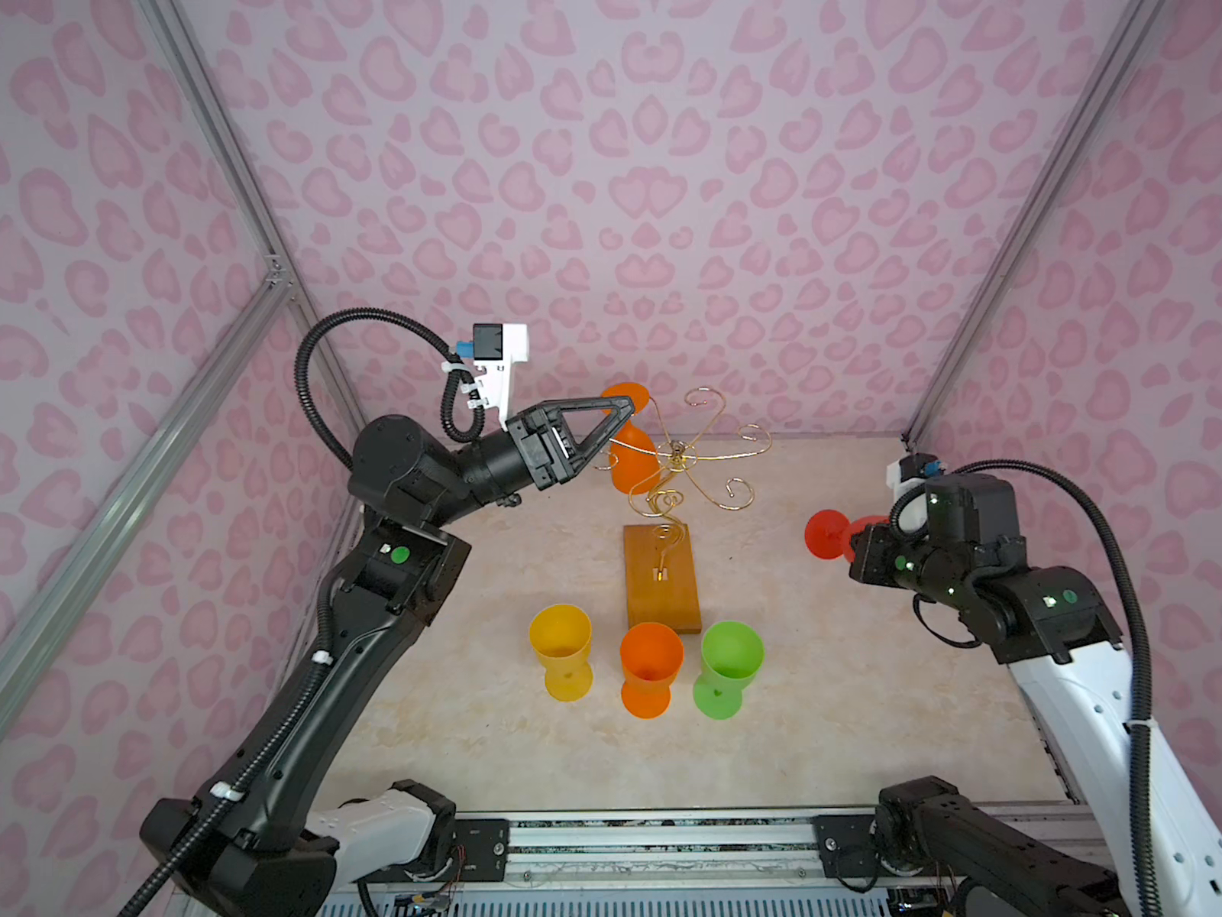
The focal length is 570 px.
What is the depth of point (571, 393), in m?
1.174
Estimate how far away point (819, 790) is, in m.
0.797
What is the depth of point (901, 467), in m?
0.633
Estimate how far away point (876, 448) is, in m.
1.225
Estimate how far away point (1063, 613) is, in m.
0.438
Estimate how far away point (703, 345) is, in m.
1.091
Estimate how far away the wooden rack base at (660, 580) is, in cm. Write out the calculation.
Real size ≈ 12.2 cm
Opposite edges: (625, 581), (695, 578)
Apparent size = √((695 - 625)² + (581 - 578)²) = 70 px
Depth = focal length × real size / apparent size = 570 × 12.2 / 70 = 99.3 cm
